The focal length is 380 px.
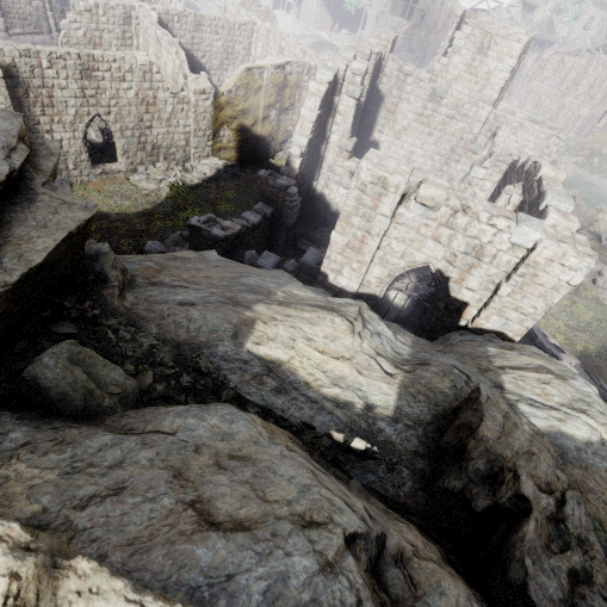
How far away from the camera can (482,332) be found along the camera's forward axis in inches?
433

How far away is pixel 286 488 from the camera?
10.3 feet

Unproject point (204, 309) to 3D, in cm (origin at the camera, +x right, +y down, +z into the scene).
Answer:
(-148, 9, 571)

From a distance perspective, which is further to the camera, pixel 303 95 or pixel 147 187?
pixel 303 95

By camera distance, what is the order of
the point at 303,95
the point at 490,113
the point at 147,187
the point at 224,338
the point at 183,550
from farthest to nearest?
the point at 490,113
the point at 303,95
the point at 147,187
the point at 224,338
the point at 183,550

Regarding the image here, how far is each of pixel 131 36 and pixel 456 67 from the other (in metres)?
23.0

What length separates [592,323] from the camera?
63.8 ft

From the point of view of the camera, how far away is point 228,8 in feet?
110

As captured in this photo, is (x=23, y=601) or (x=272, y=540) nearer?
(x=23, y=601)

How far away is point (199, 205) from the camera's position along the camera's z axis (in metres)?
22.0

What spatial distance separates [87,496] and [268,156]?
2799 cm

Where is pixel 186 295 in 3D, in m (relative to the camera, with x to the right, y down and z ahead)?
(-1.90, -0.13, 6.19)

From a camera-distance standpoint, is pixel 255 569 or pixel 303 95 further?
pixel 303 95

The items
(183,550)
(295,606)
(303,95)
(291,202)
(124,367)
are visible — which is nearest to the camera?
(295,606)

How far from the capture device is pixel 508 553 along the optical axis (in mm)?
3415

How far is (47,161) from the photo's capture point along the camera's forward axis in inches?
223

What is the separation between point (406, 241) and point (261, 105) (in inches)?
747

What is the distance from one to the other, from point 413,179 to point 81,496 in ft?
96.7

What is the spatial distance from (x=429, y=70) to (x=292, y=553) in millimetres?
33496

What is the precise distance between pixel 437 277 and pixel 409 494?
7601 mm

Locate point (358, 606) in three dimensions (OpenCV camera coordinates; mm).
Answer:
(344, 1905, 2378)

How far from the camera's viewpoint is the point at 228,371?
5.04 m

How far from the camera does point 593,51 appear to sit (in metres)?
53.4
